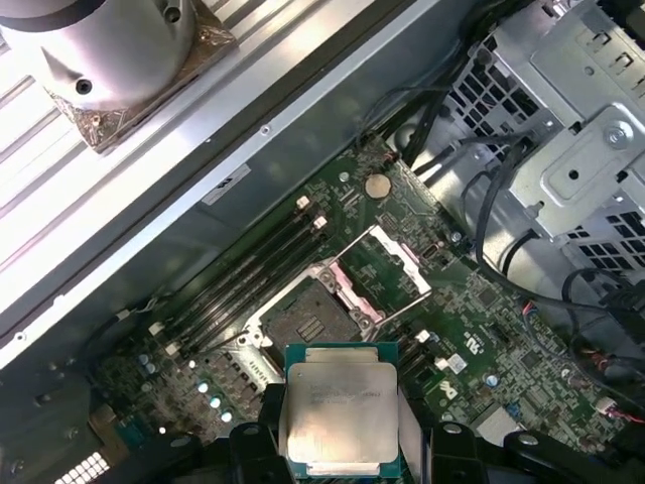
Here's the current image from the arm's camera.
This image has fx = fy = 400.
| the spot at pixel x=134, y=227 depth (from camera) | 6.8 inches |
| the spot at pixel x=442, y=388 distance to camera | 12.2 inches |
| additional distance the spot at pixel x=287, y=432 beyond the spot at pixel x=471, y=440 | 1.9 inches |
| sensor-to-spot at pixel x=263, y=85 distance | 13.8 inches |
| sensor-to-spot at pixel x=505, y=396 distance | 12.1 inches |
